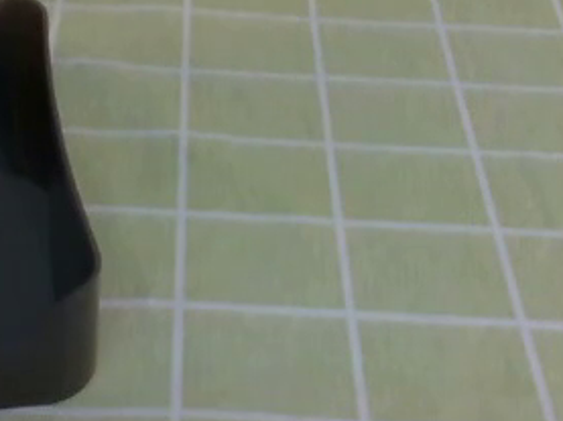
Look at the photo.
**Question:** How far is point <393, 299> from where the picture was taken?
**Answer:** 39.5 cm.

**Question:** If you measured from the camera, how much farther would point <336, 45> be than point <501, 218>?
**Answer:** 7.0 cm.

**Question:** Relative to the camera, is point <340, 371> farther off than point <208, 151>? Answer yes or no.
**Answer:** No.

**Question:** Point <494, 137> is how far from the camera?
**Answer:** 47.0 cm.

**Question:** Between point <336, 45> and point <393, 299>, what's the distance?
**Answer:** 14.5 cm.

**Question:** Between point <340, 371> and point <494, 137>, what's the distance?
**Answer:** 14.1 cm.

